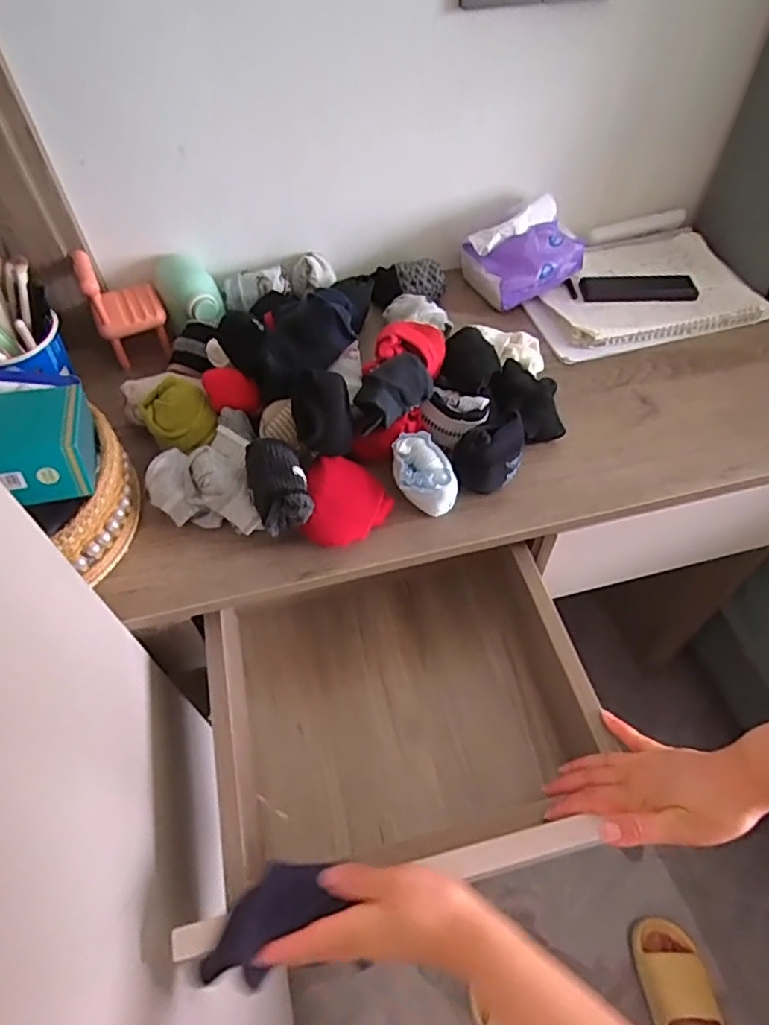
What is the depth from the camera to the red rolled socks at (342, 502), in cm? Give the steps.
Edges: (313, 502), (393, 502)
True size across the view ≈ 7.6 cm
Apparent size = 393 - 313 = 80 px
Focal length ≈ 590 px
Depth = focal length · true size / apparent size = 590 · 7.6 / 80 = 56.0 cm
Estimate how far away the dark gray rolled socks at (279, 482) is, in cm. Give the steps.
Edges: (260, 438), (293, 532)
True size across the view ≈ 8.8 cm
Apparent size = √((293 - 260)² + (532 - 438)²) = 100 px
Depth = focal length · true size / apparent size = 590 · 8.8 / 100 = 51.9 cm
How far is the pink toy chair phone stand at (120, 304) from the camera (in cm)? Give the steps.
Edges: (79, 249), (130, 369)
True size across the view ≈ 15.1 cm
Apparent size = √((130 - 79)² + (369 - 249)²) = 130 px
Depth = focal length · true size / apparent size = 590 · 15.1 / 130 = 68.5 cm
